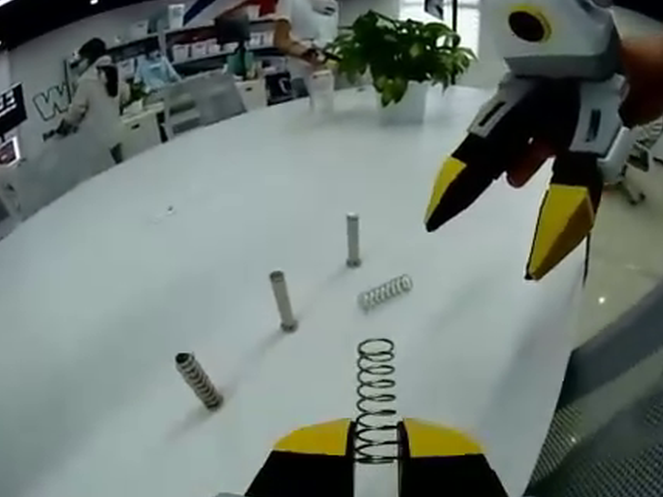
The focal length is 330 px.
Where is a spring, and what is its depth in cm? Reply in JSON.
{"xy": [398, 287], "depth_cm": 31.0}
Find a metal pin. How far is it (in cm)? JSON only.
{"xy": [278, 281], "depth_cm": 23.9}
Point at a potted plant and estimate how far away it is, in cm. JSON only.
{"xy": [409, 56], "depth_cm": 68.4}
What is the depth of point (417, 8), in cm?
440.7
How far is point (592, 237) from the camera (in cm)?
192.4
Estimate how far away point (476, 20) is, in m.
3.962
